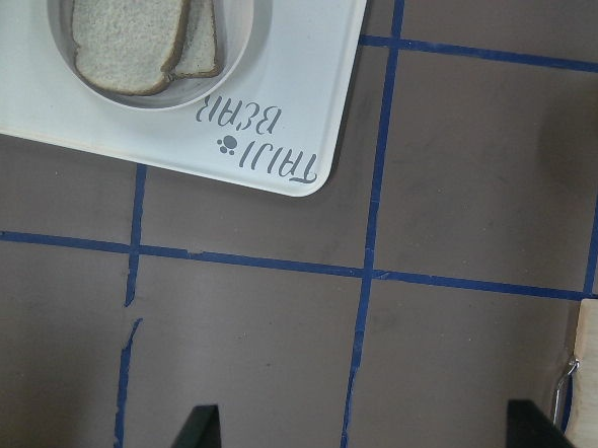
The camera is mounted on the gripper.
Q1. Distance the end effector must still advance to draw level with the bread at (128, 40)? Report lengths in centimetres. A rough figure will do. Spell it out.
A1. Thirty-one centimetres

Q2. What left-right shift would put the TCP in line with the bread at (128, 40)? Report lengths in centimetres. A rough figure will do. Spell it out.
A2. Left twenty centimetres

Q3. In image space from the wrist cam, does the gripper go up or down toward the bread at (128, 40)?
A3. Up

